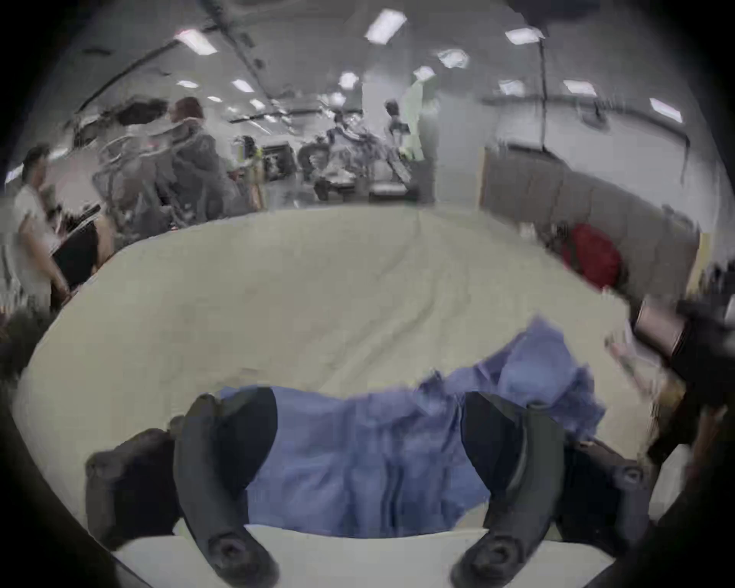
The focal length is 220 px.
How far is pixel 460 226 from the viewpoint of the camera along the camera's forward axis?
2.567ft

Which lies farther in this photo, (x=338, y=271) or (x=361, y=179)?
(x=361, y=179)

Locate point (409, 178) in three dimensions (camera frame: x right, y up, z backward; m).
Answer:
(0.585, 1.652, -2.802)

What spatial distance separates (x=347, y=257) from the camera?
1.535 feet

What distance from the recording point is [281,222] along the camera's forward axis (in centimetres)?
67.2

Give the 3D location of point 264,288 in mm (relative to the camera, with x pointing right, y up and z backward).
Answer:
(-179, 10, -352)

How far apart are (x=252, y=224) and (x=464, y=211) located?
995mm

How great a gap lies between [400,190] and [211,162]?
7.907 ft

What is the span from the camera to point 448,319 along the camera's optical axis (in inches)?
12.53

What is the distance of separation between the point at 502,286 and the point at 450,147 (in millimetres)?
3073

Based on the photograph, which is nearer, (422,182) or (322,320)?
(322,320)

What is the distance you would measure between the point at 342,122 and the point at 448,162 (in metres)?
1.855

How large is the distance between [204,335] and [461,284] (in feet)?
1.487

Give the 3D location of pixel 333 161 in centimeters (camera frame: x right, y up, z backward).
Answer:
(-57.7, 223.8, -319.9)

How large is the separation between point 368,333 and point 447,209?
38.29 inches

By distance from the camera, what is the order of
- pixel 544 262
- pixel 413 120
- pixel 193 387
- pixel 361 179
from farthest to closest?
pixel 361 179 > pixel 413 120 > pixel 544 262 > pixel 193 387

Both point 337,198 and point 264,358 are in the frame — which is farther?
point 337,198

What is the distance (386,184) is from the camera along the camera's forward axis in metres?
2.883

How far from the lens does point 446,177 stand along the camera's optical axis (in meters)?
2.774

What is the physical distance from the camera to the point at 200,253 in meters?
0.468

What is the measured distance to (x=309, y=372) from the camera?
0.228m

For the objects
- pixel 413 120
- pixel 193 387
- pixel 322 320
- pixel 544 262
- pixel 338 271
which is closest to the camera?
pixel 193 387

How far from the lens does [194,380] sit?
190mm
